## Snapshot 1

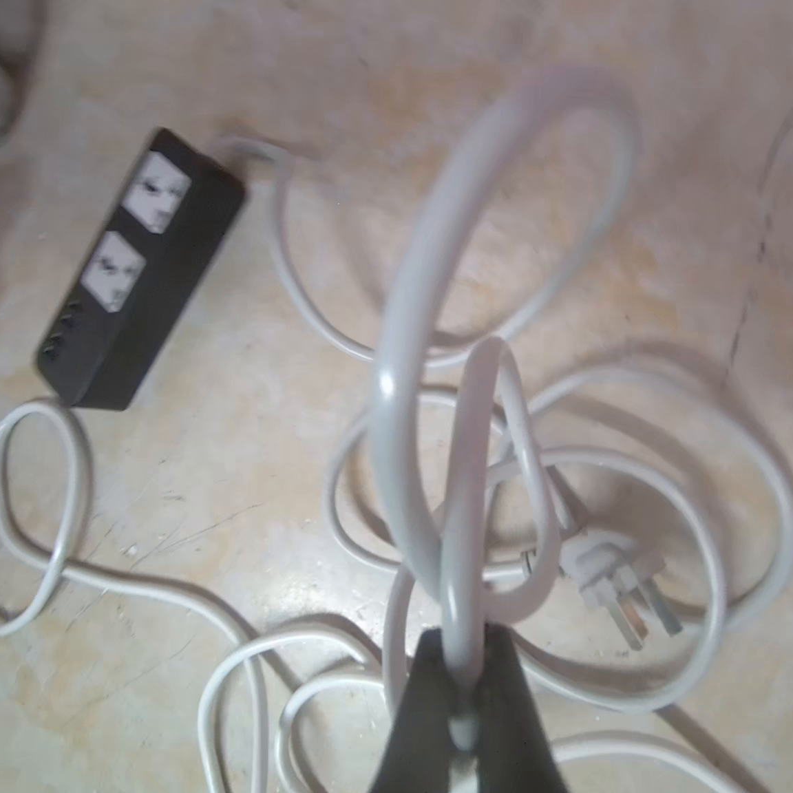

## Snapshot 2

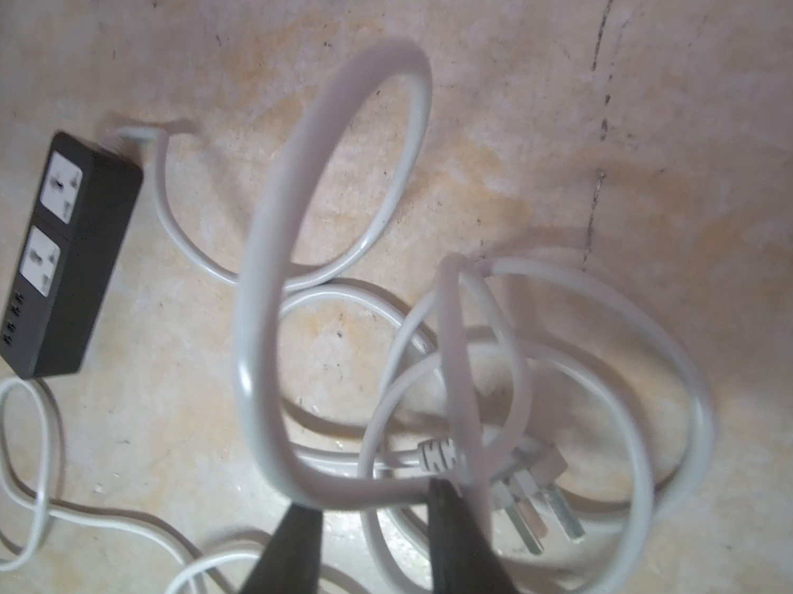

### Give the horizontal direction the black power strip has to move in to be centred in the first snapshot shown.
right

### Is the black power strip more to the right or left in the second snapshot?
left

